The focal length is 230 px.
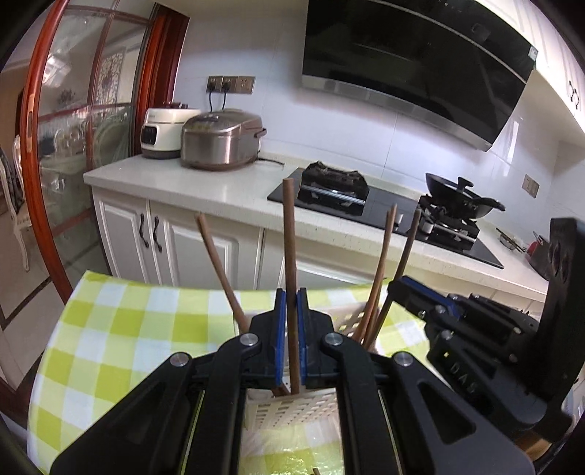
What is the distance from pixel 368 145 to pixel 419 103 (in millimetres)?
315

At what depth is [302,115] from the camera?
2.960 feet

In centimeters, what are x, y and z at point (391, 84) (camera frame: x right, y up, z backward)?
(38.2, 59.6, -65.0)

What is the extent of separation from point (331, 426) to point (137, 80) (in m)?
1.48

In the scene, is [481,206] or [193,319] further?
[481,206]

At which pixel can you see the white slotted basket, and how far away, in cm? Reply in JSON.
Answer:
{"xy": [292, 411], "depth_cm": 15.6}

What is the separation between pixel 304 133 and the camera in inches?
37.12

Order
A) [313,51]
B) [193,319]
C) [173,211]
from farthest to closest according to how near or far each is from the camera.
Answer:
[313,51]
[173,211]
[193,319]

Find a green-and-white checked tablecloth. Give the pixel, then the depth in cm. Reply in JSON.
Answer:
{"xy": [120, 329], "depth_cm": 26.0}

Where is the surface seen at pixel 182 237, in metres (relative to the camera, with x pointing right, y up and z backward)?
(-0.321, 0.010, -0.614)

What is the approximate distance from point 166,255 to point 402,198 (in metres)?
0.93

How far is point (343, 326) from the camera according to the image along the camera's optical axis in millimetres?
223

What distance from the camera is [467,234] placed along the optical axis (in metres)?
0.63

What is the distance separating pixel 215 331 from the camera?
1.032 feet

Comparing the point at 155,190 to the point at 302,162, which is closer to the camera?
the point at 155,190

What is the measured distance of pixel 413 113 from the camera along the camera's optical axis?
724 millimetres

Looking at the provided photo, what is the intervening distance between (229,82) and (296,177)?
2.105 ft

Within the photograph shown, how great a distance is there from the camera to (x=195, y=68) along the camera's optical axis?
84.6cm

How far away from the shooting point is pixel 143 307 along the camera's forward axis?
1.018 ft
